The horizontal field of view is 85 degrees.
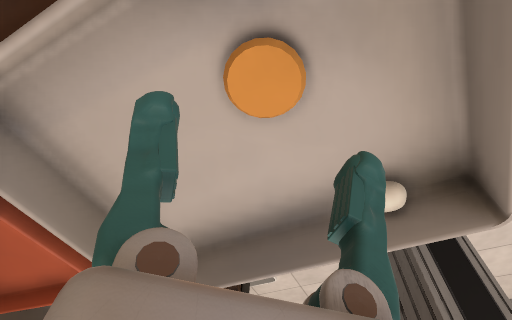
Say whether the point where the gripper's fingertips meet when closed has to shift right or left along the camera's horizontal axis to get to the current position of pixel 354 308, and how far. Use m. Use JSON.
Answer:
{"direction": "right", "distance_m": 0.021}

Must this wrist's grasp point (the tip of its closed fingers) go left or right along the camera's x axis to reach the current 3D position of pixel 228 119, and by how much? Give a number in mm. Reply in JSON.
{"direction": "left", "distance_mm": 22}

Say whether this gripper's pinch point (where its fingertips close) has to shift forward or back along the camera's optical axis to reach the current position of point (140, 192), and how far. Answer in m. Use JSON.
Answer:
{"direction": "back", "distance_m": 0.046}

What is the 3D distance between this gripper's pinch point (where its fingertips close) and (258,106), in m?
0.057

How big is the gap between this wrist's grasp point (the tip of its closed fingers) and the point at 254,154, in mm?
86

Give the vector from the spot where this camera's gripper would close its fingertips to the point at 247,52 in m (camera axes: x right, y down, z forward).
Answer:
(-0.008, -0.052, 0.032)

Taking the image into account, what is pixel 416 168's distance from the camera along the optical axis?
0.684 feet

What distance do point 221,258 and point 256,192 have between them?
79mm

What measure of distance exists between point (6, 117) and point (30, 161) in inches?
1.34

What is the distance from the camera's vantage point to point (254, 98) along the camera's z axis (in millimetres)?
171

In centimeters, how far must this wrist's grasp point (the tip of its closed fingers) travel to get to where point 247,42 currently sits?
6.6

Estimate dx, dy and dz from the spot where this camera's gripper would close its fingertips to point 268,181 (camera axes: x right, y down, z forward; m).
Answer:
(0.007, 0.025, 0.101)

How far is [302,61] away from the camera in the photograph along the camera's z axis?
0.525 feet

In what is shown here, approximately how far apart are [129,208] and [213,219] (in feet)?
0.617

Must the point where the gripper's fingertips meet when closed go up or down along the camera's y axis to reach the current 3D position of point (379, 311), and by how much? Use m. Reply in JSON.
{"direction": "down", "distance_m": 0.046}

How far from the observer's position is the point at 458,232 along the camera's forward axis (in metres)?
0.185

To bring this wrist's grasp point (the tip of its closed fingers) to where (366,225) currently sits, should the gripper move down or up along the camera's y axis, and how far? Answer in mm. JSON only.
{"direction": "down", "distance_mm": 29}

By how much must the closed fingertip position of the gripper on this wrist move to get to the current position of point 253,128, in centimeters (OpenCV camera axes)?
(-0.5, -1.4, 7.2)

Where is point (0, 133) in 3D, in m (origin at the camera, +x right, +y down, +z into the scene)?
(-0.178, -0.018, 0.194)

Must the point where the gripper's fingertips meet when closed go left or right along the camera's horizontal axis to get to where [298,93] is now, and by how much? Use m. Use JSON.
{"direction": "right", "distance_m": 0.022}
